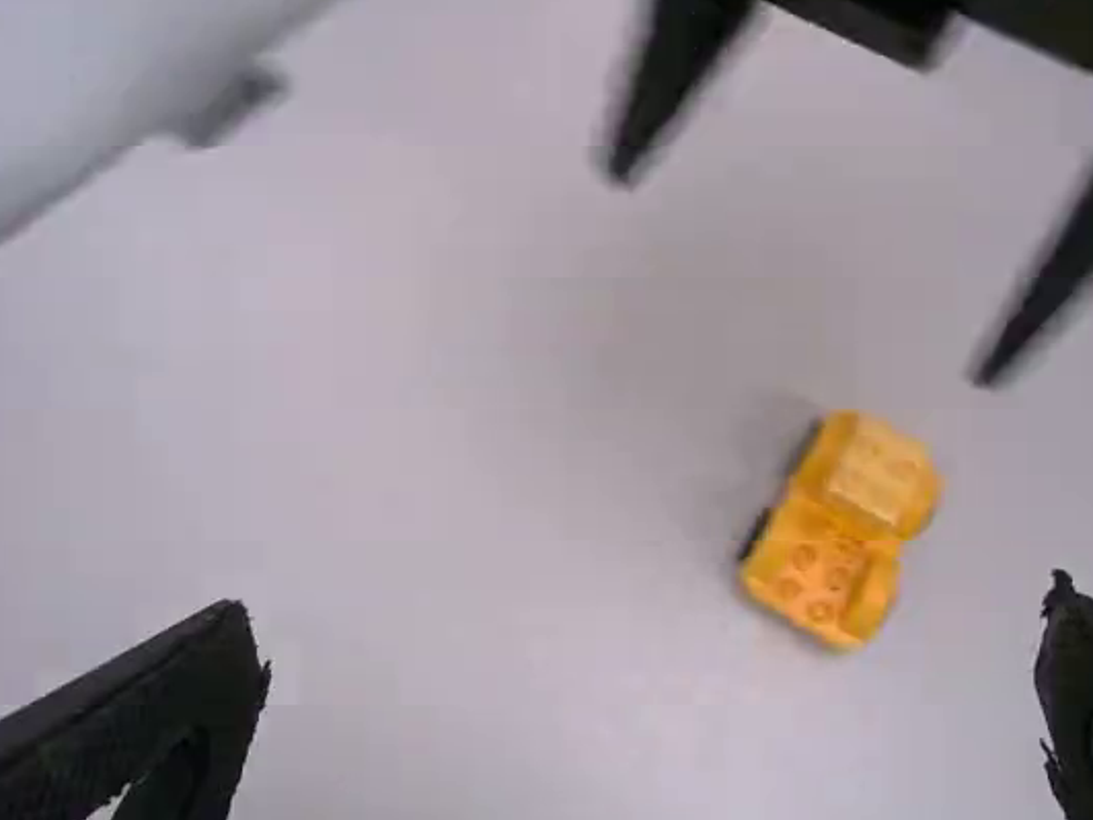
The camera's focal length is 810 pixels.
How long is it, the car (cm)? Round it. Number only. 9
